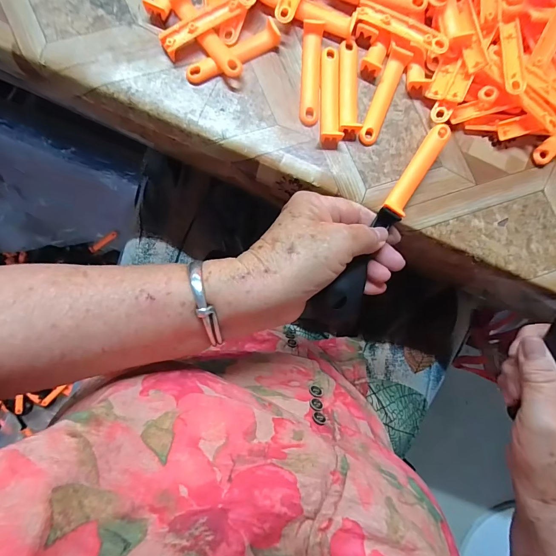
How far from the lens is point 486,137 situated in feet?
0.91

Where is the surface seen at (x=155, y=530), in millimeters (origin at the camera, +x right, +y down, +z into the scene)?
(-54, 112, 151)

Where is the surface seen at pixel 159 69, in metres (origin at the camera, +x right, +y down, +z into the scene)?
(-0.090, -0.158, 0.258)

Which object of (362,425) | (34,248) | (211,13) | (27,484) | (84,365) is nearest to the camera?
(27,484)

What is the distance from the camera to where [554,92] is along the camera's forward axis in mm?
265

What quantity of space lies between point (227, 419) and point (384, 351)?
0.26m

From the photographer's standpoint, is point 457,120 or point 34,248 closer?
point 457,120

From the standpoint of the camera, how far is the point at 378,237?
0.24 metres

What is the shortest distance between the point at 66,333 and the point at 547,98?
371 mm

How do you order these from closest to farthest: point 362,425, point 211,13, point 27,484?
point 27,484
point 211,13
point 362,425

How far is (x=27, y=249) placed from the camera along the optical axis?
31.44 inches

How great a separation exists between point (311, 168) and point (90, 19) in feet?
0.65

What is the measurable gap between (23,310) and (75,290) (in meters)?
0.03

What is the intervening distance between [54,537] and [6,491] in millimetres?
26

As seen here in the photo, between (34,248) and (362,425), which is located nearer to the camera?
(362,425)

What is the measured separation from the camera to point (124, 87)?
0.26 metres

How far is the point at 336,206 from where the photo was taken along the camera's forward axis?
0.24 metres

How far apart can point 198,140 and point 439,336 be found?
35.0 centimetres

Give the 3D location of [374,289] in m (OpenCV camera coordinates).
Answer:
(0.075, 0.009, 0.264)

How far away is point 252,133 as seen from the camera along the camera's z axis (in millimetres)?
261

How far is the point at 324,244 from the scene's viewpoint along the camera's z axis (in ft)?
0.68

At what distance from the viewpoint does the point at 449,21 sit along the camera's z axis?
0.26 metres

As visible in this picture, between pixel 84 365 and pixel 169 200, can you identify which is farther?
pixel 169 200
